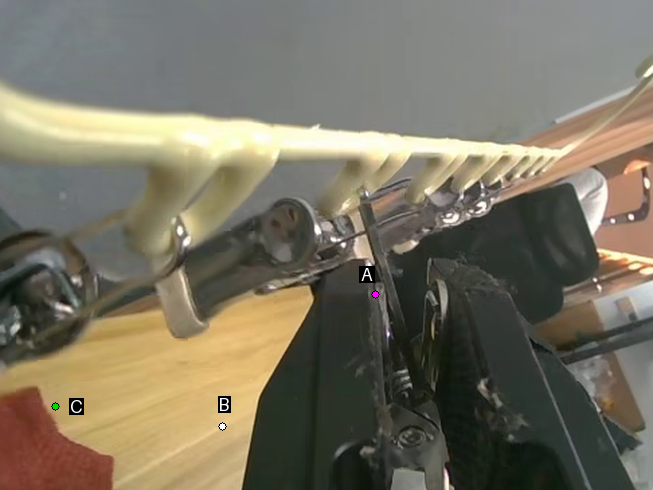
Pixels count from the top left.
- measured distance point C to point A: 271 mm
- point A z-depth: 81 mm
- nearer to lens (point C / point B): point C
